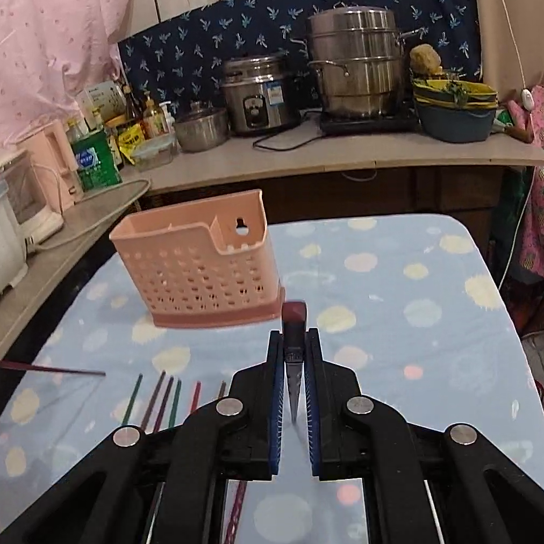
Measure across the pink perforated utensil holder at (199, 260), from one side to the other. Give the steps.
Real span: about 15.9 cm
Edge pixels: (184, 203), (209, 327)
Apparent span = sqrt((209 - 184)^2 + (327 - 203)^2) = 126 px
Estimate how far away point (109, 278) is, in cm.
55.1
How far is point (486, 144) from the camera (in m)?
0.733
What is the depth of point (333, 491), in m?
0.226
